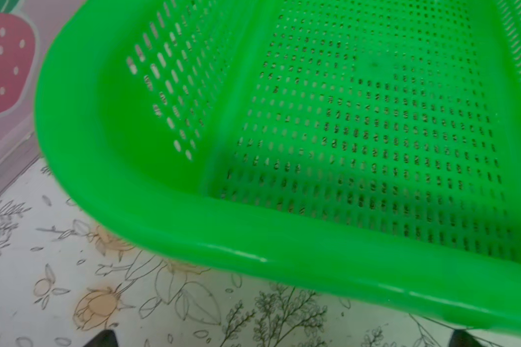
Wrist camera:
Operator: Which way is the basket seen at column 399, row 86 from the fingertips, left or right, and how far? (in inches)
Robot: That's 3.3 inches right.
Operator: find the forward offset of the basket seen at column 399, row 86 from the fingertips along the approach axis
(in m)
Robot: 0.181 meters or so.
